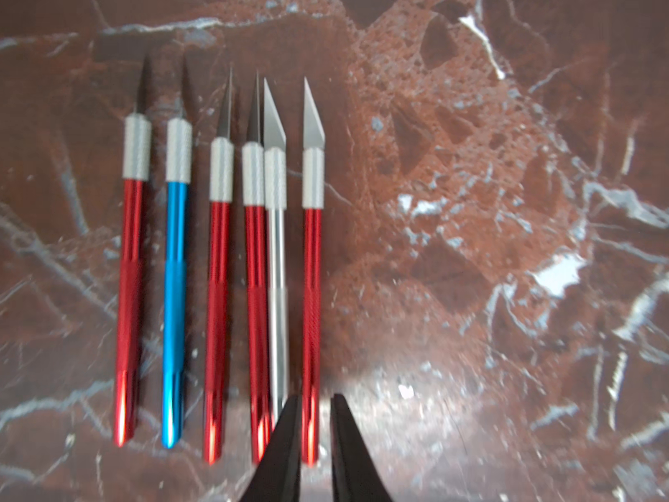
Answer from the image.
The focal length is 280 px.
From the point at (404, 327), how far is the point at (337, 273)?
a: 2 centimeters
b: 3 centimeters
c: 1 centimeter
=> b
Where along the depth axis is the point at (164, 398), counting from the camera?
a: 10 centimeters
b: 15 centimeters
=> a
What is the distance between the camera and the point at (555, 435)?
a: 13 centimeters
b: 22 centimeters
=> a
